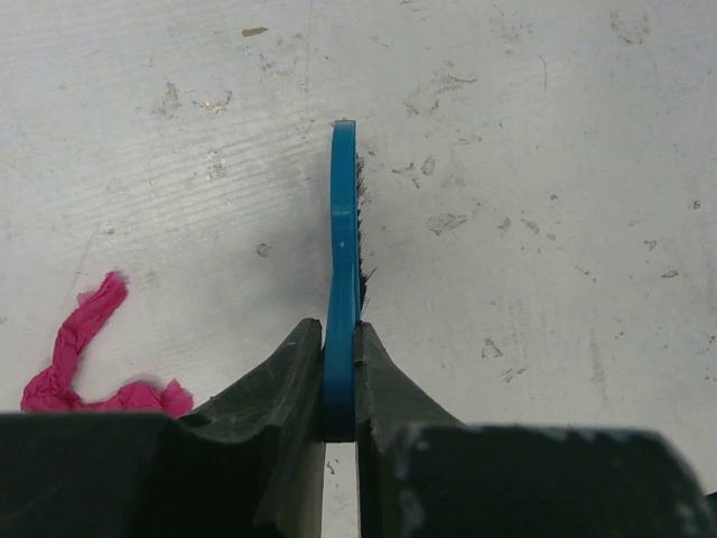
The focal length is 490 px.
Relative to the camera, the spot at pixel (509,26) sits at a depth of 263 mm.
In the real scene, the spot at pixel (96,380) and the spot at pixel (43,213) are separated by 89 mm, point to point.
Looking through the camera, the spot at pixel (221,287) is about 256 mm away.
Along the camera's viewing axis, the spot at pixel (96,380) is 252 mm out.
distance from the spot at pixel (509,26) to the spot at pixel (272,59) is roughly 129 mm
